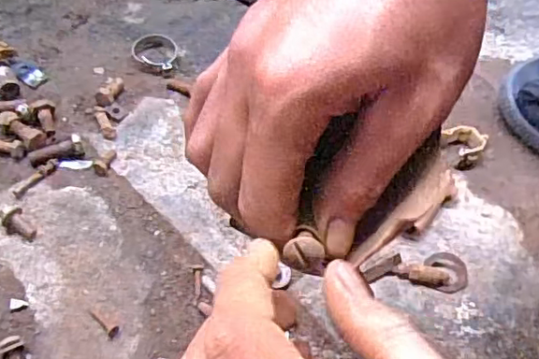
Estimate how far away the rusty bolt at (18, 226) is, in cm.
37.8
